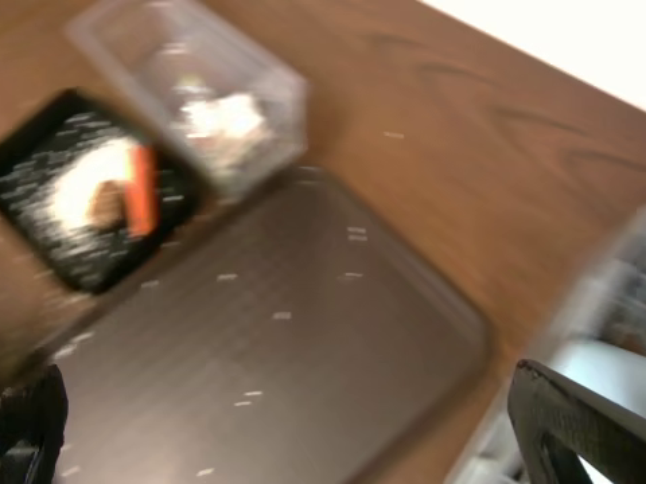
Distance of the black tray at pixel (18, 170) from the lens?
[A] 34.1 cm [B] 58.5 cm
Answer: B
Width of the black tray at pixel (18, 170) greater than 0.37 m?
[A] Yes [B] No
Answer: B
